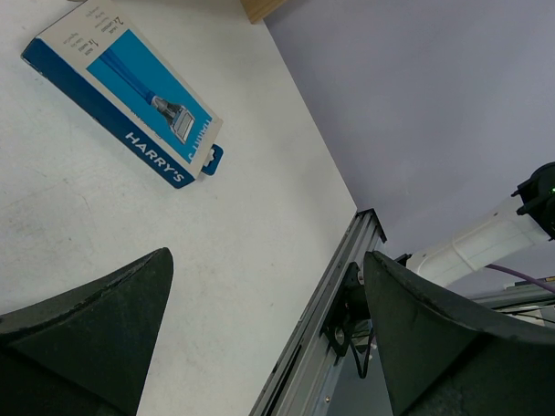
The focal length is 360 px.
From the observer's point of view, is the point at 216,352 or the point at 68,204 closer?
the point at 68,204

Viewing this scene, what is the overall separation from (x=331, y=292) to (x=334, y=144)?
1.288ft

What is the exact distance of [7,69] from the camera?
30.7cm

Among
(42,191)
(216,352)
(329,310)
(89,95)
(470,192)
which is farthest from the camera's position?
(470,192)

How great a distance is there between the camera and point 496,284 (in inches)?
31.44

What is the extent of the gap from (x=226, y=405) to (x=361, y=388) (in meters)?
0.322

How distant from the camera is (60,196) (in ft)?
1.017

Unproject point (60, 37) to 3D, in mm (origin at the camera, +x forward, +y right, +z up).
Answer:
(318, -192, 150)

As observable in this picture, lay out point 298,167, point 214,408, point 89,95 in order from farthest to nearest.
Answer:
point 298,167 → point 214,408 → point 89,95

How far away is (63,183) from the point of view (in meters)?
0.315

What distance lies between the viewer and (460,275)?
54.5 centimetres

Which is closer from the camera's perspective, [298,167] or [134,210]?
[134,210]

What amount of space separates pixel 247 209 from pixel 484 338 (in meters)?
0.458

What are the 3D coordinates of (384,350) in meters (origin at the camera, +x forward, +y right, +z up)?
(0.118, 0.036, -0.048)

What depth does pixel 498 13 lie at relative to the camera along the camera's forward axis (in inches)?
25.00

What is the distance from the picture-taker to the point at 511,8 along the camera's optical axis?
0.626 m

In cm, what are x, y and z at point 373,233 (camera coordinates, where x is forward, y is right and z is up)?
(87.2, 23.5, -6.1)

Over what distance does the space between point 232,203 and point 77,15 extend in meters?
0.265

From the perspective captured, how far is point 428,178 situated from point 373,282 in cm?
74.5

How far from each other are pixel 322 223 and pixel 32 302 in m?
0.499

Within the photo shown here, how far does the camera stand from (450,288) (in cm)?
84.6

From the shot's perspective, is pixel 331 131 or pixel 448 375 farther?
pixel 331 131

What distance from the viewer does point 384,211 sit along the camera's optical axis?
884 mm
